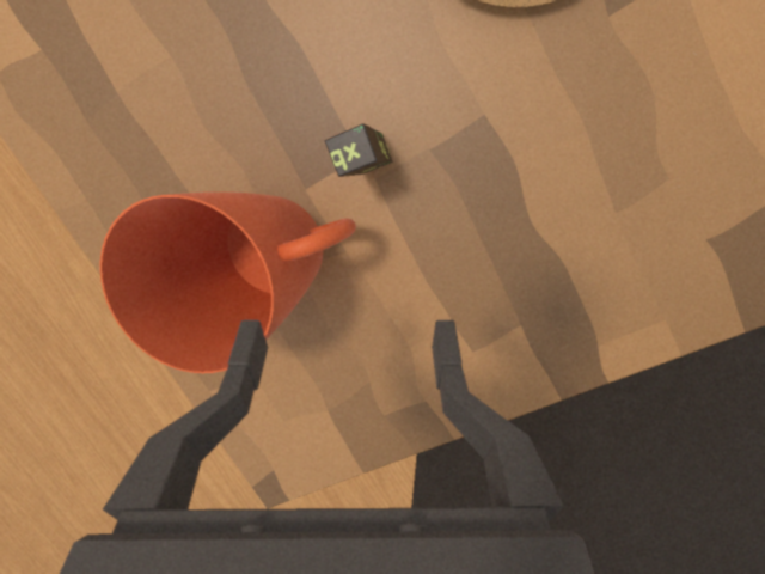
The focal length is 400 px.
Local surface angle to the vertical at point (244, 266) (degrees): 89
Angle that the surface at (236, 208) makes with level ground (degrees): 89
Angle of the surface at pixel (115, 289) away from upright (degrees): 1
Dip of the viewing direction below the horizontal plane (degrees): 71
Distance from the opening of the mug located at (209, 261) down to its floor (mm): 114
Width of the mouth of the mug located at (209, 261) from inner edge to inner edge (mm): 93
